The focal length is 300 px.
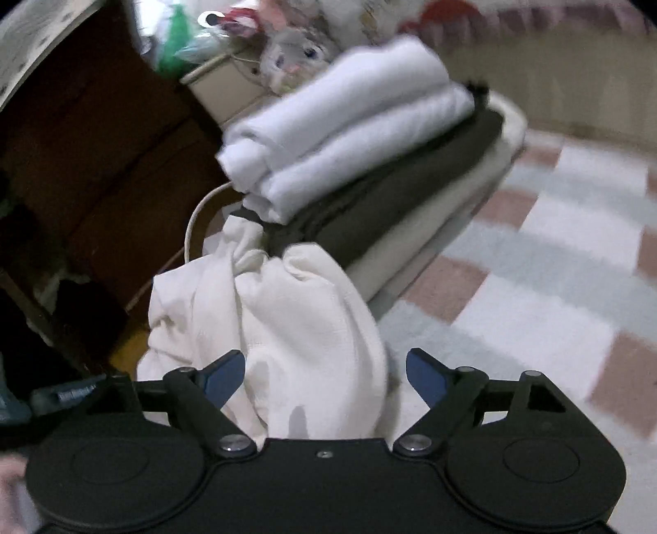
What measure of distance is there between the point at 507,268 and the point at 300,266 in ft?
0.73

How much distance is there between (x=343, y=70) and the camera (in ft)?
0.88

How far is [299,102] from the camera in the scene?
0.889 feet

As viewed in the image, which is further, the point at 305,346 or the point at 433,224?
the point at 433,224

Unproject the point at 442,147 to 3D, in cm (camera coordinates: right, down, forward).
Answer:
(13.8, -16.3, 30.9)

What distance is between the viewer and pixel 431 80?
0.28 meters

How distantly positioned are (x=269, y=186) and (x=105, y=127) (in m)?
0.46

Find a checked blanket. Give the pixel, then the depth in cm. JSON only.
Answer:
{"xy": [533, 287], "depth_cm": 25.7}

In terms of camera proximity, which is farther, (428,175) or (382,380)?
(428,175)

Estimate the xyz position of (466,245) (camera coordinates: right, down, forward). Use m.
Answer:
(0.171, -0.052, 0.338)

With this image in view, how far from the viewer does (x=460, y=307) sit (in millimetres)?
291

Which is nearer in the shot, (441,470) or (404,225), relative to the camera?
(441,470)

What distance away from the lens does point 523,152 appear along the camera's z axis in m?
0.39

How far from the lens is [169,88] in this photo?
1.491 feet

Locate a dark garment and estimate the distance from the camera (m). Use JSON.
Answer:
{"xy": [389, 196], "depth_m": 0.298}

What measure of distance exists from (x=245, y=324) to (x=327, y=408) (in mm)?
100

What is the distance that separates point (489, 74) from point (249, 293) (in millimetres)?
519

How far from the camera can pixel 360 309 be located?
0.712 feet

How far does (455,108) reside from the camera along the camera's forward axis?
0.29 m
